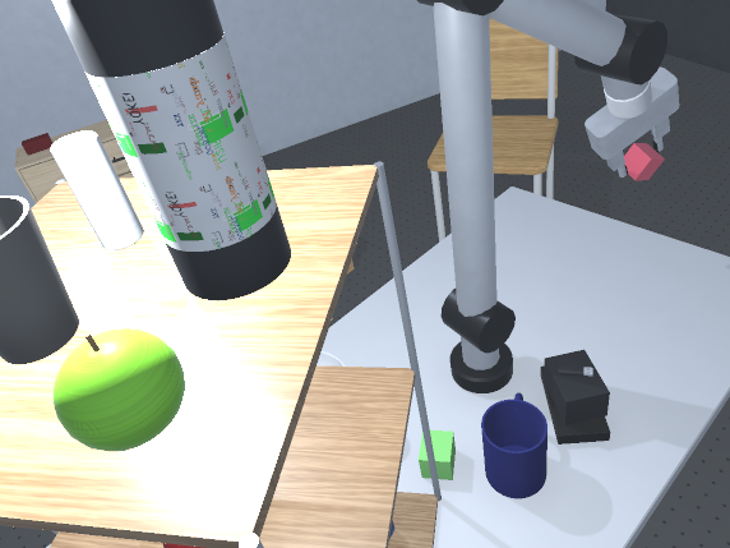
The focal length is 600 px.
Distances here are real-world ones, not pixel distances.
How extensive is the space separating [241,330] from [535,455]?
1.661 ft

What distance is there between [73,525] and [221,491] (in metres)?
0.070

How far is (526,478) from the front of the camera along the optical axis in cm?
76.1

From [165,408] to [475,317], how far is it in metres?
0.614

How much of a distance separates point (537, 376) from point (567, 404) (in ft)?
0.425

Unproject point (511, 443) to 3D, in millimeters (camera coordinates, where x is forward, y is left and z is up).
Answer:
(845, -207, -239)

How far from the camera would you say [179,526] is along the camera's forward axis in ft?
0.881

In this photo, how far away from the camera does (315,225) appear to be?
1.434 ft

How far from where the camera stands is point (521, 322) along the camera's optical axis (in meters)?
1.031

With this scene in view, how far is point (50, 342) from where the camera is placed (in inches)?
14.62

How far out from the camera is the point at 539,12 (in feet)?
2.067

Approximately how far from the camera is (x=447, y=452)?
81.1 centimetres

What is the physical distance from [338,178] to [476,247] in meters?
0.337

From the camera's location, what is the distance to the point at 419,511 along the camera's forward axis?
0.792 meters

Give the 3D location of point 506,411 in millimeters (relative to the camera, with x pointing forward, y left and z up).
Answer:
(801, -189, -184)

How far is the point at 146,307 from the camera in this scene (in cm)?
39.6

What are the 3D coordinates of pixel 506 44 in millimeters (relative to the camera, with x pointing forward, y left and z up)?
(2217, -532, 865)
